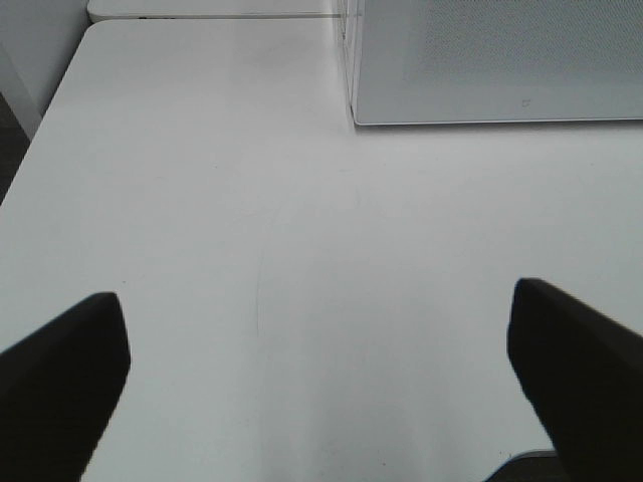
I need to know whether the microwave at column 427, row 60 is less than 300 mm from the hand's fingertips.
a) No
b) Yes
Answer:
a
